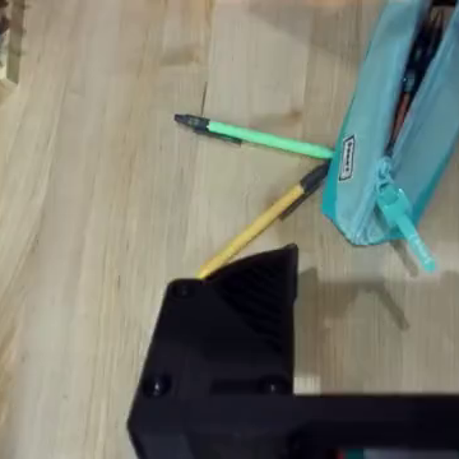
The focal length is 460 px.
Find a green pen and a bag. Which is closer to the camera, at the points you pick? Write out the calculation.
Green pen: at (204, 126), depth: about 40.2 cm
Bag: at (383, 176), depth: about 29.5 cm
Depths: 29.5 < 40.2
Closer to the camera: bag
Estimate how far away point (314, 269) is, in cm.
37.5
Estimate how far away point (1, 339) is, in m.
0.400
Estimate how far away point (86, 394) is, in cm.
38.1
